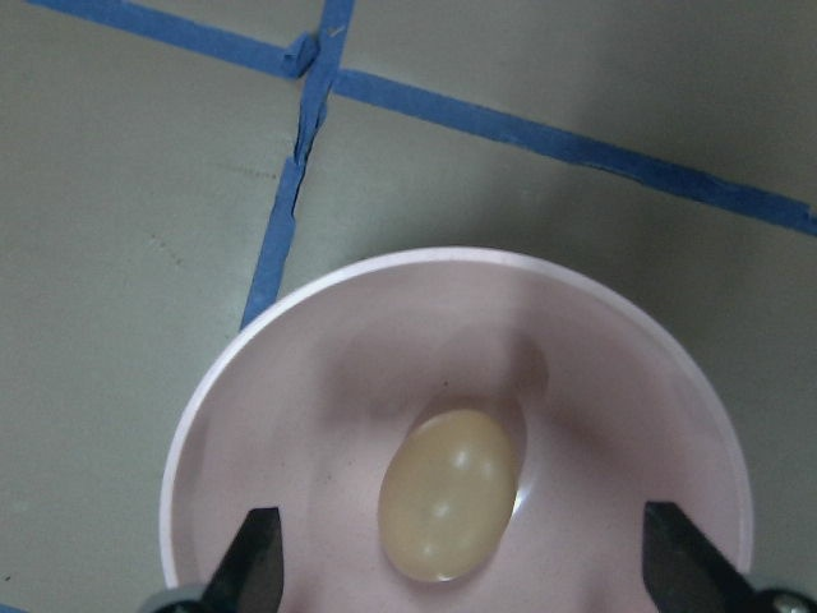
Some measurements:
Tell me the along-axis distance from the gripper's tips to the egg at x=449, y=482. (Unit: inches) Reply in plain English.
Along the gripper's pointing direction, the egg at x=449, y=482 lies ahead of the fingertips by 0.9 inches.
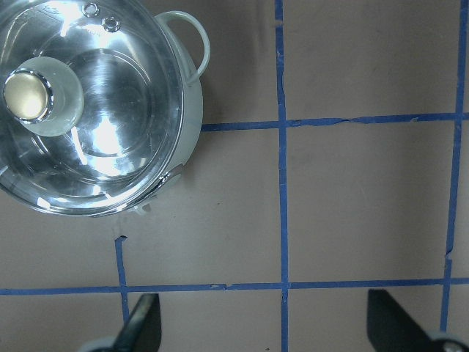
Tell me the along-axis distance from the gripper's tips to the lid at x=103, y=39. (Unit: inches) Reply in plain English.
Along the gripper's pointing direction, the lid at x=103, y=39 lies ahead of the fingertips by 8.9 inches.
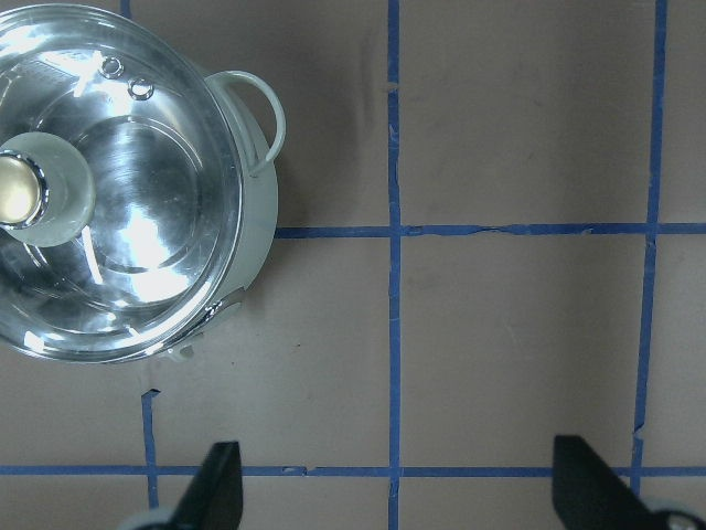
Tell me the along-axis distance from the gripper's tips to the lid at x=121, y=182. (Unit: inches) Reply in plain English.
Along the gripper's pointing direction, the lid at x=121, y=182 lies ahead of the fingertips by 11.0 inches.
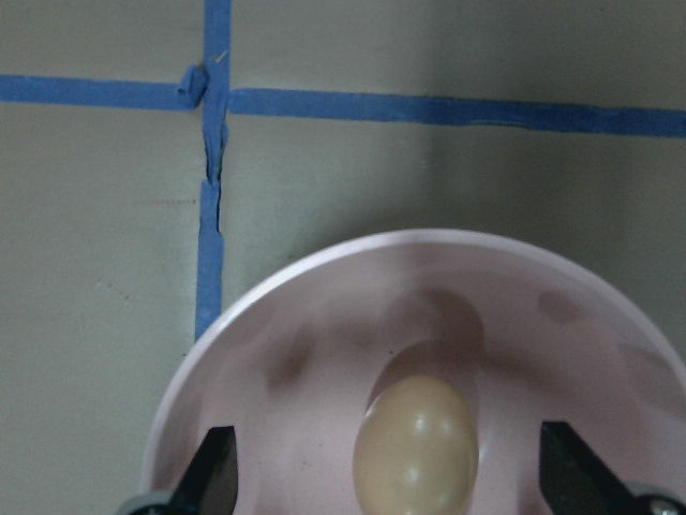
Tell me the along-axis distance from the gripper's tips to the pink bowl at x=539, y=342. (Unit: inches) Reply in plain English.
Along the gripper's pointing direction, the pink bowl at x=539, y=342 lies ahead of the fingertips by 0.4 inches.
